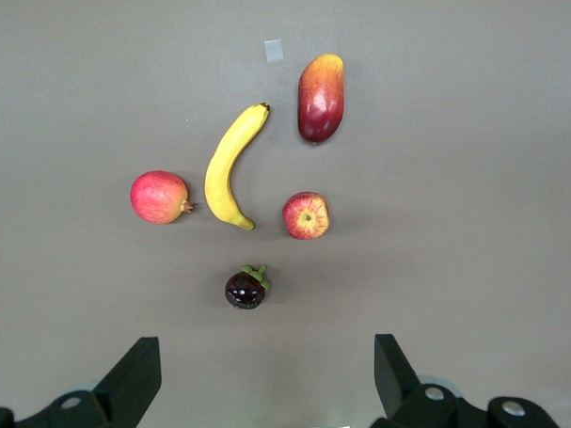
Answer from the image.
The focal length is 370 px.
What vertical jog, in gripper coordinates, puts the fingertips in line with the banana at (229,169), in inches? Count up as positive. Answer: 3.3
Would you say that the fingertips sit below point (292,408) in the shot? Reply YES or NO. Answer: NO
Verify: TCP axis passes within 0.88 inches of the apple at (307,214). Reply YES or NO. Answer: NO
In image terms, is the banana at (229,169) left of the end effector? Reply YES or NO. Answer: YES
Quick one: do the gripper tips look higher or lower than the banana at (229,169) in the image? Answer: lower
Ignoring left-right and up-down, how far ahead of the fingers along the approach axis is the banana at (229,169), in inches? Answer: 14.7
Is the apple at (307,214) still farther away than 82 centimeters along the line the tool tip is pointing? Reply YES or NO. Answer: NO
